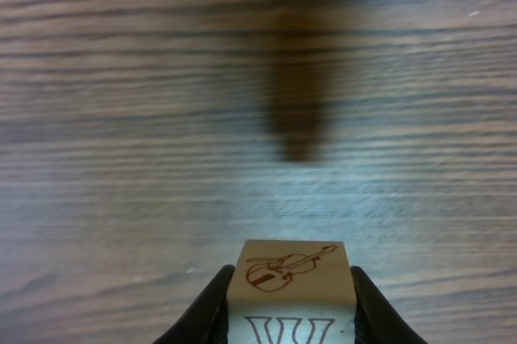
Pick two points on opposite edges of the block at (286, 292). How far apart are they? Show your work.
True span ≈ 3.2 cm
Edges: (227, 292), (354, 292)
Apparent span = 354 − 227 = 127 px
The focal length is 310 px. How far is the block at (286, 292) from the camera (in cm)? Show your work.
Depth = focal length × true span ÷ apparent span = 310 × 3.2 ÷ 127 = 7.8 cm
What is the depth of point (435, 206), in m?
0.14
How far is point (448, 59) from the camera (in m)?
0.10
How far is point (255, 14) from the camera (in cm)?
10.1
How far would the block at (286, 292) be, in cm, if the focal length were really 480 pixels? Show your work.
Depth = focal length × true span ÷ apparent span = 480 × 3.2 ÷ 127 = 12.1 cm
